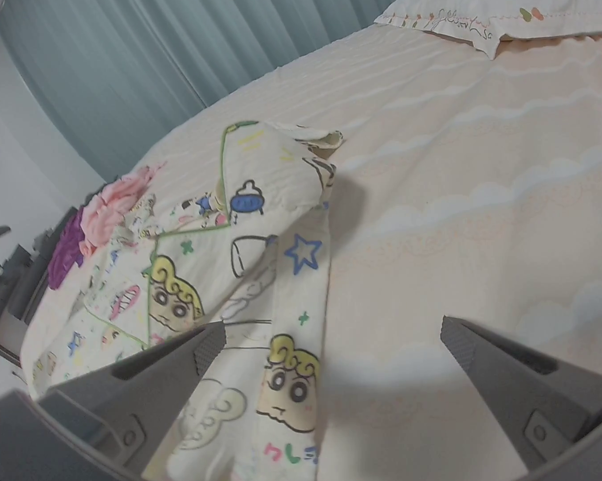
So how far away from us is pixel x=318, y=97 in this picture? 33.3 cm.
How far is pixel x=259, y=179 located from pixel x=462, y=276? 11.3 cm.
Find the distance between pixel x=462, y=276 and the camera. 9.2 cm.
